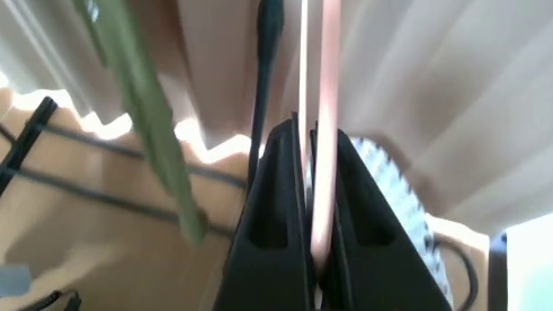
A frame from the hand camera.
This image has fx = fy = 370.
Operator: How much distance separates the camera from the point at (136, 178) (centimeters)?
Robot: Close to 118.7 cm.
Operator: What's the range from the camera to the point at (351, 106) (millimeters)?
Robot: 811 mm, roughly.
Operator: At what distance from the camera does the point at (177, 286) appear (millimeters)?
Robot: It's 1061 mm away.
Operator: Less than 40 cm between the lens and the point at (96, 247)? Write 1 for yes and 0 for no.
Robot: 0
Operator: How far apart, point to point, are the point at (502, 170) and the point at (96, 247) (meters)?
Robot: I get 1.141 m.
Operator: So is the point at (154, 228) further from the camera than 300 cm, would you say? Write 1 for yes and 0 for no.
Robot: 0
